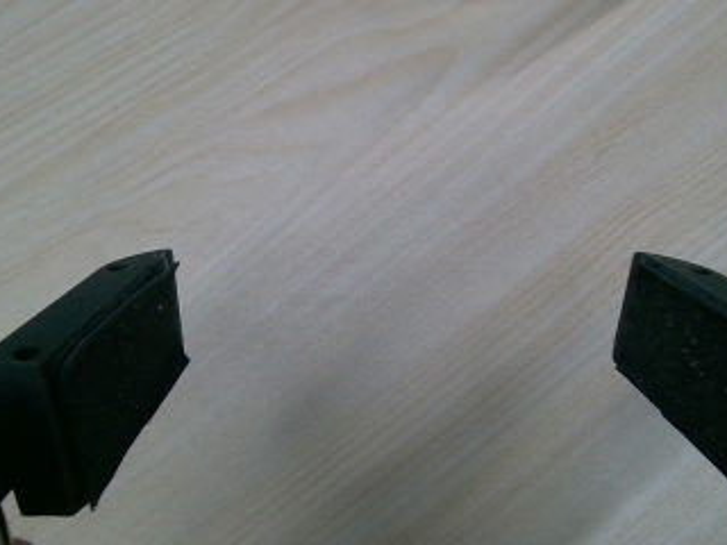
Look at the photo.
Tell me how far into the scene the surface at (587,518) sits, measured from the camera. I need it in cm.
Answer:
11.4cm
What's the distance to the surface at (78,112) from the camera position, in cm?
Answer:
17.1cm
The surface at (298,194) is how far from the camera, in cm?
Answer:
15.2cm
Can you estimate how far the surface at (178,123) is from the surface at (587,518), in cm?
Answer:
16.5cm
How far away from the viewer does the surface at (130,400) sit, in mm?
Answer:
81mm
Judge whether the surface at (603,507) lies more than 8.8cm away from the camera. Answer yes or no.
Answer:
Yes
